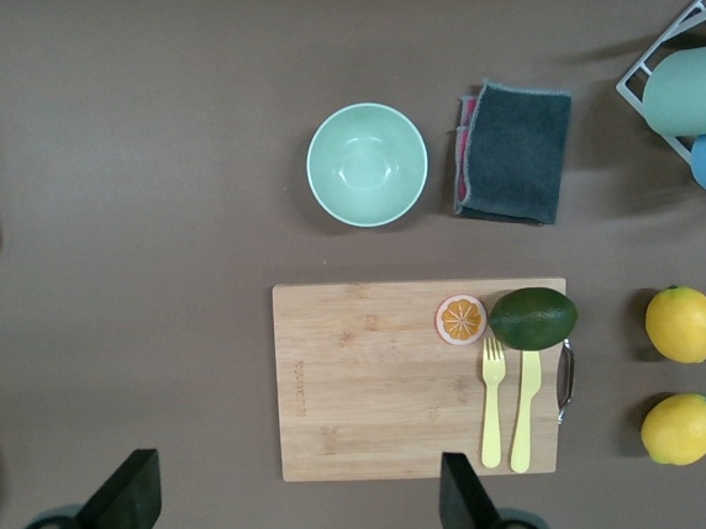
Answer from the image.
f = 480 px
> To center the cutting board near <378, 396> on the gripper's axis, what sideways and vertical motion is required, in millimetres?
right: 63 millimetres, then down: 108 millimetres
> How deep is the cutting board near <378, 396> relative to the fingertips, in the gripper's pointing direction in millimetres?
roughly 380 millimetres
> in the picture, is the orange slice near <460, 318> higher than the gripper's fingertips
yes
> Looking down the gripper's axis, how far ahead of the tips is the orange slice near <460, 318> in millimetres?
roughly 370 millimetres
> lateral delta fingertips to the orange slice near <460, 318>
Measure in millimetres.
right: 154 millimetres
